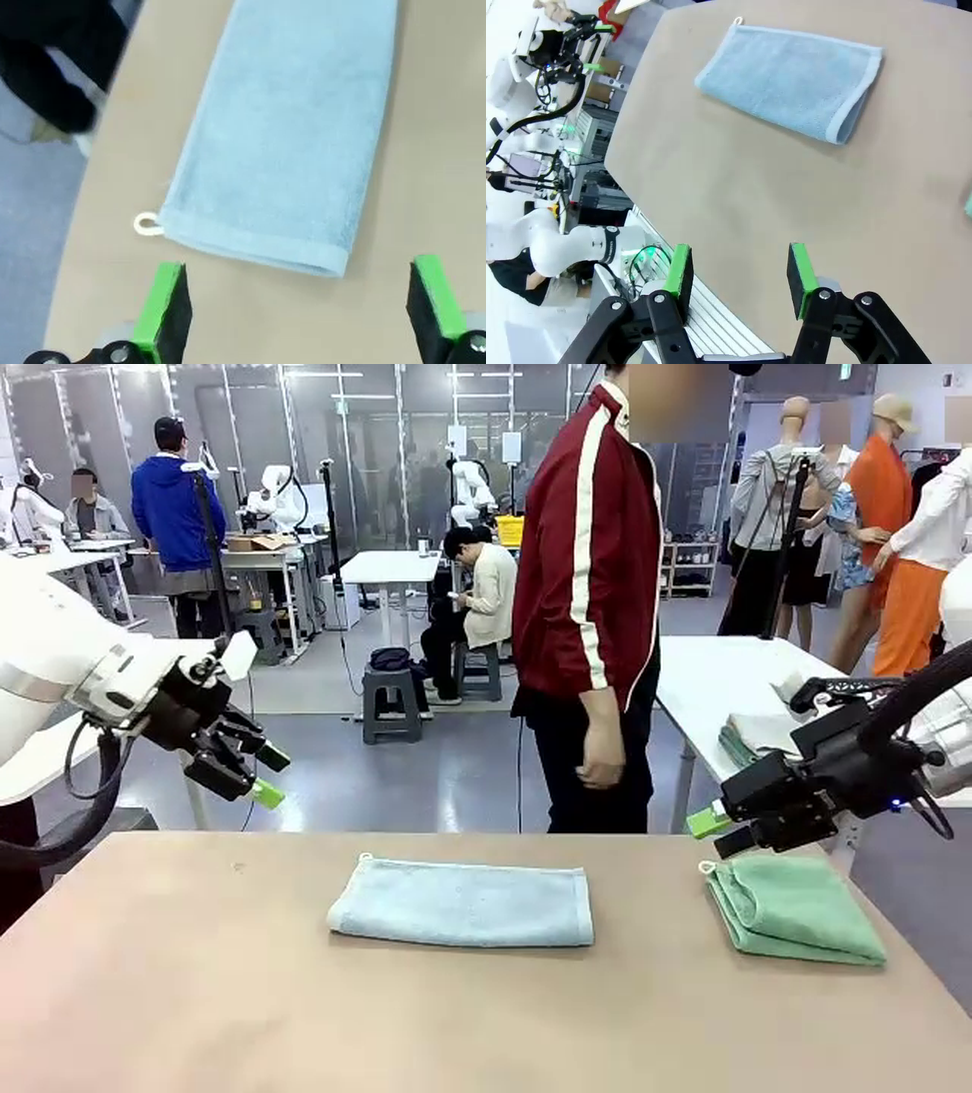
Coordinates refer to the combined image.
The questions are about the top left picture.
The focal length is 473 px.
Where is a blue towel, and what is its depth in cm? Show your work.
Location: (294, 102)
Endpoints: (210, 70), (384, 112)
Span in the image = √((384 − 210)² + (112 − 70)²) = 179 px
Physical span ≈ 17.4 cm
Depth = focal length × physical span ÷ span in the image = 473 × 17.4 ÷ 179 = 46.0 cm
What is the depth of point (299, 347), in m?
0.353
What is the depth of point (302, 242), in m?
0.375
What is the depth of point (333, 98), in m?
0.429
